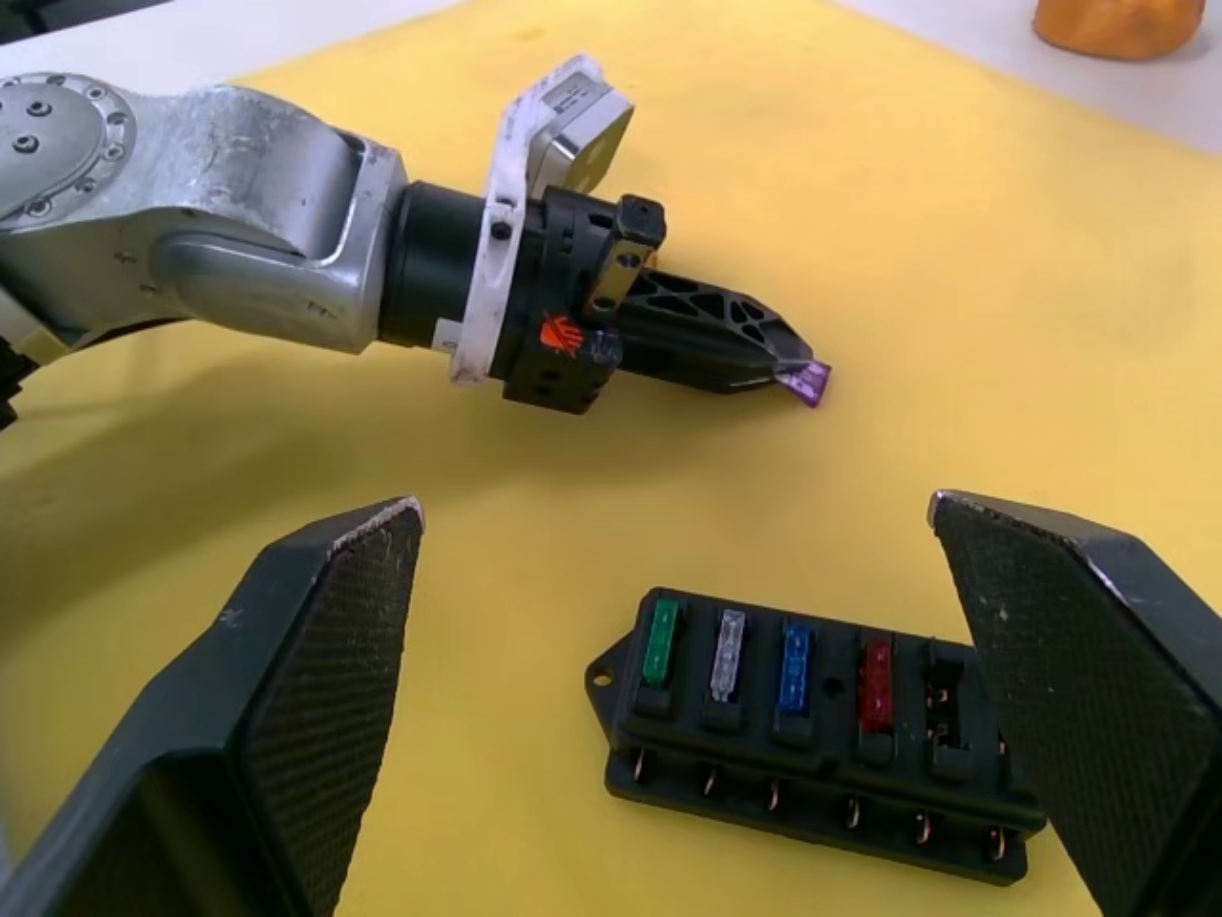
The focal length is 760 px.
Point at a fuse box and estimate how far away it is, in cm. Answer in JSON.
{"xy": [827, 738], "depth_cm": 16.5}
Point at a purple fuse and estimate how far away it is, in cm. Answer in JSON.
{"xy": [806, 383], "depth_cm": 25.8}
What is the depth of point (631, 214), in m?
0.205
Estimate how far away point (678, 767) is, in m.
0.177
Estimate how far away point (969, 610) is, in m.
0.099
